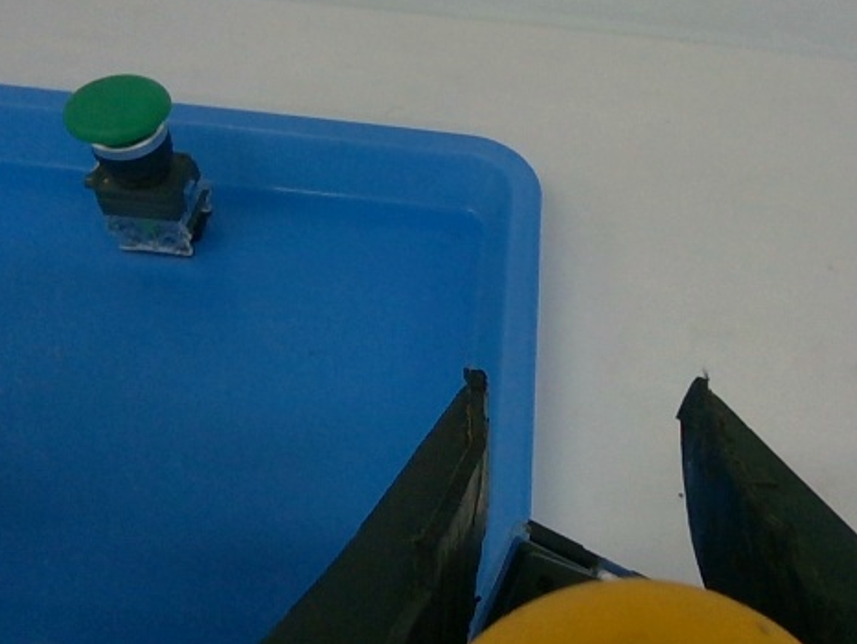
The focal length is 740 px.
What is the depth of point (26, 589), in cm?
23.3
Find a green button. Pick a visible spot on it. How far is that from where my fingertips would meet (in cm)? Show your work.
Where the fingertips would meet: pixel (581, 411), depth ≈ 10.1 cm
Green button: pixel (118, 111), depth ≈ 27.3 cm
Ahead = object depth - fingertip depth = 27.3 - 10.1 = 17.2 cm
Right of the fingertips ≈ -15.6 cm
Down from the fingertips ≈ -7.2 cm
Total distance = √(ahead² + right² + down²) = √(17.2² + (-15.6)² + (-7.2)²) = 24.3 cm
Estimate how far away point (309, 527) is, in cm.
25.4
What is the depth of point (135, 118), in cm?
27.2
